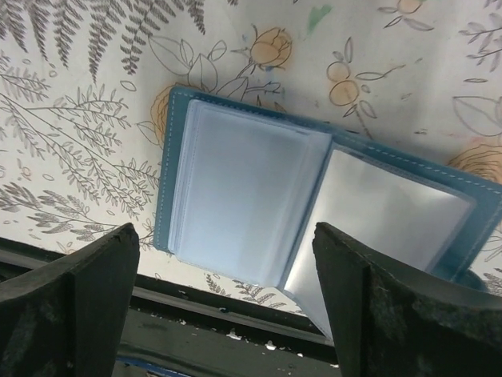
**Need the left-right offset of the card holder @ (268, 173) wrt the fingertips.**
My estimate is 2.1 cm to the right.

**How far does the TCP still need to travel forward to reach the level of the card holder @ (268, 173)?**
3.3 cm more.

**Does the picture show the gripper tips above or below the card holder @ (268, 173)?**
The gripper tips appear below the card holder @ (268, 173) in the picture.

